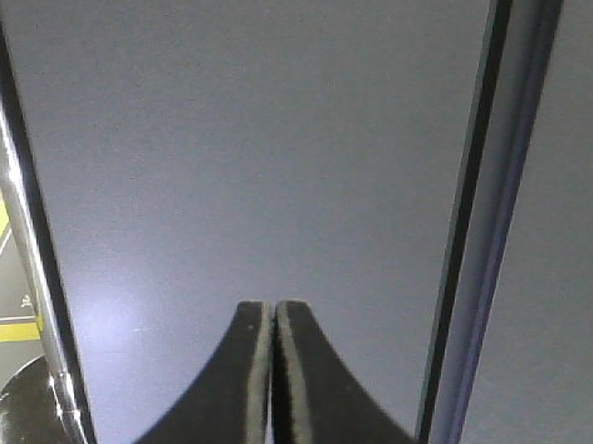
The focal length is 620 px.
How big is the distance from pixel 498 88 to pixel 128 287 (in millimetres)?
386

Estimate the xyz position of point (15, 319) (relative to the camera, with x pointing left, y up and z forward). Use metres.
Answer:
(0.672, -0.233, 1.475)

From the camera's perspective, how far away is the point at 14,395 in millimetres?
1233

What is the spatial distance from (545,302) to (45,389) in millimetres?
994

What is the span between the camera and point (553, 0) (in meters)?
0.488

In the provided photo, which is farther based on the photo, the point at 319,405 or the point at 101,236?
the point at 101,236

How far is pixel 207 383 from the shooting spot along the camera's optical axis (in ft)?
0.284

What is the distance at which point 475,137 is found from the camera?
0.559 m

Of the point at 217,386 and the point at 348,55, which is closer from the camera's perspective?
the point at 217,386

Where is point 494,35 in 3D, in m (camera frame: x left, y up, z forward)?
(-0.160, 0.152, 0.502)

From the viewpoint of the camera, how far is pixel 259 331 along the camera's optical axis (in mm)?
102

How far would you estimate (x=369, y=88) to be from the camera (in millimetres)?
505

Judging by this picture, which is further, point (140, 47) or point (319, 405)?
point (140, 47)

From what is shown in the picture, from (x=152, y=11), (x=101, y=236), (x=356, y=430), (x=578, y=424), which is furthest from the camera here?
(x=578, y=424)

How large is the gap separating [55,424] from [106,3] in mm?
968

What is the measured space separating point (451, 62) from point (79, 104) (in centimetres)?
30.0

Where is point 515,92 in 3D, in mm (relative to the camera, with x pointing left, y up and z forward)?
(-193, 115, 550)

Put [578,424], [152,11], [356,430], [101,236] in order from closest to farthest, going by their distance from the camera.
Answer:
[356,430] → [152,11] → [101,236] → [578,424]

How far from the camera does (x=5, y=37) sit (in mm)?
445

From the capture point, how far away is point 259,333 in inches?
3.98

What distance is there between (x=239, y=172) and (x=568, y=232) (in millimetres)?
323

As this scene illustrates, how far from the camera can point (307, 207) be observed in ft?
1.850

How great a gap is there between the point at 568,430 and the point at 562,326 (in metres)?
0.182
